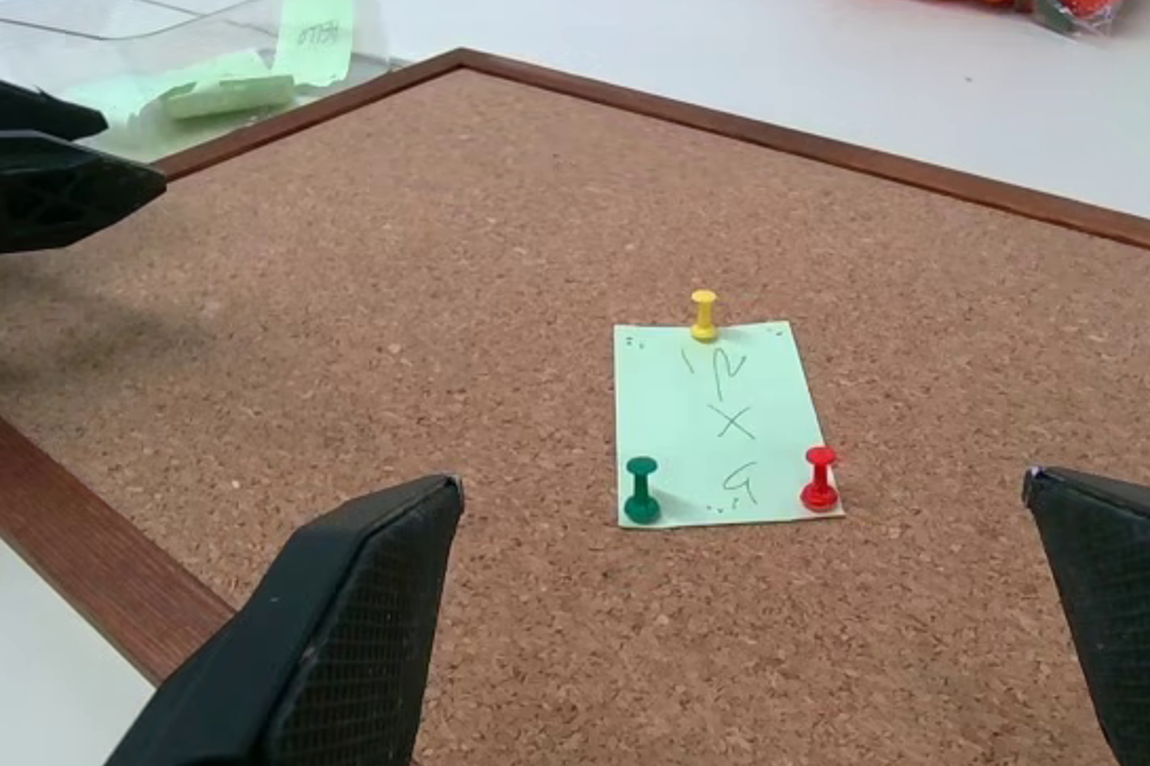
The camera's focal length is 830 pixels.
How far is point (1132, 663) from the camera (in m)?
0.08
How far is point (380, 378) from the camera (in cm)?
22.1
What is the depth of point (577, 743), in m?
0.14
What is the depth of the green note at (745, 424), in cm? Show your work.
Actual size ≈ 5.0 cm
Endpoints: (616, 428), (817, 422)
Apparent size = √((817 − 616)² + (428 − 422)²) = 201 px
Distance = focal length × actual size / apparent size = 830 × 5.0 / 201 = 20.6 cm
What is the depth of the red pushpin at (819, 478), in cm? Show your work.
Actual size ≈ 1.5 cm
Endpoints: (819, 446), (819, 511)
Apparent size = 511 − 446 = 65 px
Distance = focal length × actual size / apparent size = 830 × 1.5 / 65 = 19.2 cm
